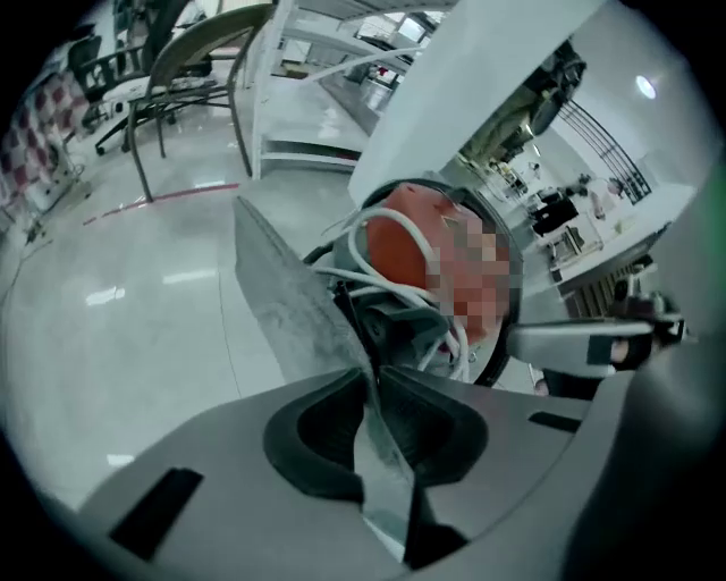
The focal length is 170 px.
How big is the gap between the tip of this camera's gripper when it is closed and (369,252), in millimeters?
115

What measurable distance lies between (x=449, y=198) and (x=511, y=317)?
24.7 centimetres

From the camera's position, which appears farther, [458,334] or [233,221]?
[233,221]

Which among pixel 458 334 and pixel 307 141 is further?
pixel 307 141

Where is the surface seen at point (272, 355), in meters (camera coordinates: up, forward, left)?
(-0.179, 0.402, 0.246)

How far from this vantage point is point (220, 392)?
1.018 ft

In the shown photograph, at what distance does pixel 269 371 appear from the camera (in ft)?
1.258

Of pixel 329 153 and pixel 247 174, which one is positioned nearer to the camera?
pixel 247 174

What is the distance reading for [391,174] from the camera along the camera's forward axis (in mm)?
569

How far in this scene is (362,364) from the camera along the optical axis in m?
0.103

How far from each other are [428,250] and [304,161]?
0.961 metres

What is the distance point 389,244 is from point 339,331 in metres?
0.093

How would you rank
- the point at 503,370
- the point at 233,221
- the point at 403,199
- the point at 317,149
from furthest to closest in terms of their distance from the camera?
1. the point at 317,149
2. the point at 233,221
3. the point at 503,370
4. the point at 403,199

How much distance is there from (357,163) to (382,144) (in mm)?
180

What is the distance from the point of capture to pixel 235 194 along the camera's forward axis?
1.724 feet

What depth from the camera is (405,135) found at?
43.9cm

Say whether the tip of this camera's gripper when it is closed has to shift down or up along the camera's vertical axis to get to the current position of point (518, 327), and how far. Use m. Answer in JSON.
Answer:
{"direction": "up", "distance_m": 0.024}

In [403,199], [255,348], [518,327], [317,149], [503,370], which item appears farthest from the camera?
[317,149]

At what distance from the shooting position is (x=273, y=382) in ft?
1.234

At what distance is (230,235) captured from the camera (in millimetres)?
470

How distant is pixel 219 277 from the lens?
413 mm

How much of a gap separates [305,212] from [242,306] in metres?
0.428

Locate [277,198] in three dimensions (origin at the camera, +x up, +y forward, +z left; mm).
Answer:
(366, 600, 359)

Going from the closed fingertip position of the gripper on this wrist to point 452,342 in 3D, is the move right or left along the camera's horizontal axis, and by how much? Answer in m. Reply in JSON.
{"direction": "right", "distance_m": 0.062}

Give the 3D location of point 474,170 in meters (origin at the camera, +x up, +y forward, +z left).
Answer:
(1.096, 1.248, -1.010)

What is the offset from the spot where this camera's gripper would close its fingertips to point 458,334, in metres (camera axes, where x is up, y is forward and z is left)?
(0.016, 0.016, -0.067)

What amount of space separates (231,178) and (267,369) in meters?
0.761
